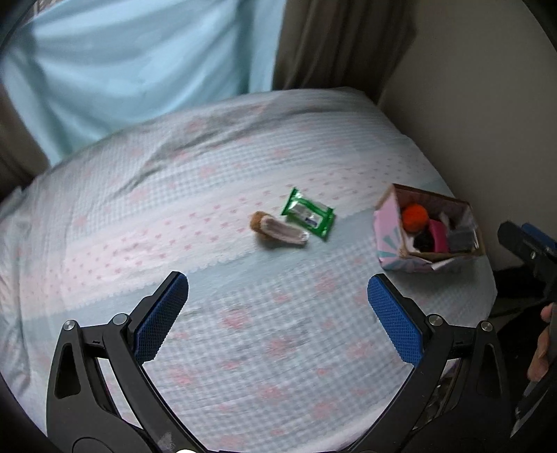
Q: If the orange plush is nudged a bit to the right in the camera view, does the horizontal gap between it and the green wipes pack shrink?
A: No.
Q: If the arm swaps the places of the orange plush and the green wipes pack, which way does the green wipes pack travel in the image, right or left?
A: Right.
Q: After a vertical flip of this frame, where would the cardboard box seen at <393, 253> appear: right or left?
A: Right.
